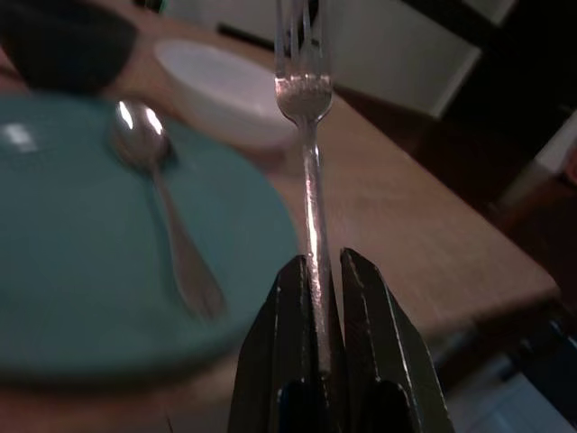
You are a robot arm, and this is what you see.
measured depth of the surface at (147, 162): 238 mm
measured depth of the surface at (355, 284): 84 mm
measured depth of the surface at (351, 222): 324 mm
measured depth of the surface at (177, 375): 147 mm
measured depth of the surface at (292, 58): 134 mm
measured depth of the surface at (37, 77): 235 mm
